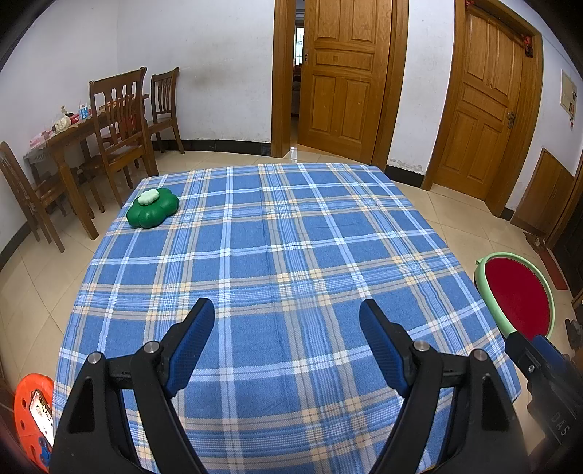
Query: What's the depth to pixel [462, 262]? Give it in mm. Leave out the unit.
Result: 1026
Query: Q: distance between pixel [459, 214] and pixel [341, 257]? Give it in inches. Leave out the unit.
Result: 68.2
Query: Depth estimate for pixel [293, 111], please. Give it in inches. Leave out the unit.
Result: 81.3
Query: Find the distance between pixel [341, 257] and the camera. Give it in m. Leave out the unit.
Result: 0.276
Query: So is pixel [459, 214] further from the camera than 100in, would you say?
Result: no
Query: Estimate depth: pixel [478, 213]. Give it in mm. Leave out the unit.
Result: 1445
